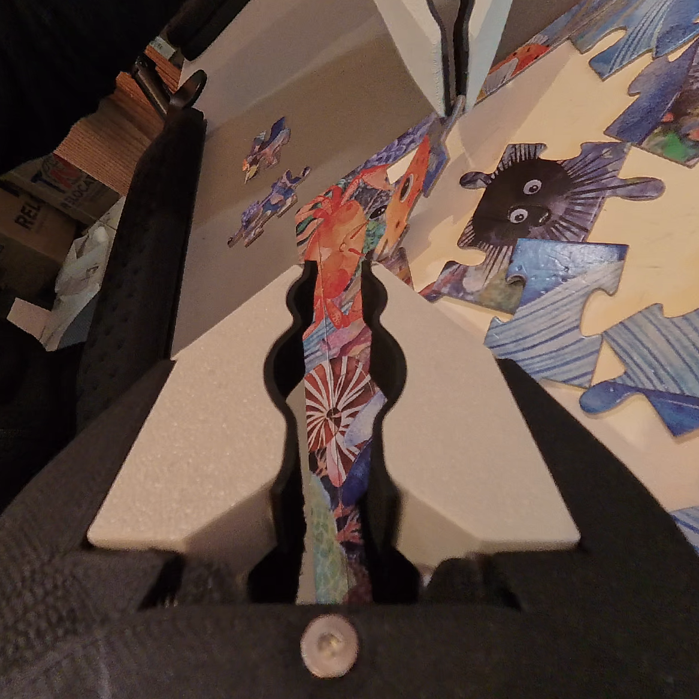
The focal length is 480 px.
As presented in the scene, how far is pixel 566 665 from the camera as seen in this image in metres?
0.052

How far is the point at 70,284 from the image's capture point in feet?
8.073

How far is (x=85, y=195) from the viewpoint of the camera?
281.8 cm

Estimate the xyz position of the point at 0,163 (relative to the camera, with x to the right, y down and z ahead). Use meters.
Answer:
(-0.262, -0.140, 0.343)

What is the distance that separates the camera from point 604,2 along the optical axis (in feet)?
0.612

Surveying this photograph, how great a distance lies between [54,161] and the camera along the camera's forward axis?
8.596 ft

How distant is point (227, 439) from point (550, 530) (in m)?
0.049

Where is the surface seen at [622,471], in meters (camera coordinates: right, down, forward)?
(0.041, 0.018, 0.076)

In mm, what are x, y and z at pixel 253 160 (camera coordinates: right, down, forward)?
(-71, -140, 342)

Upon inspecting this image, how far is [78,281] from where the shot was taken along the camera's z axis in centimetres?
240.0

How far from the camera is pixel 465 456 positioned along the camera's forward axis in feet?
0.252

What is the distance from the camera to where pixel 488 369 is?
3.69 inches

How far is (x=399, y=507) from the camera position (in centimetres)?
7.3
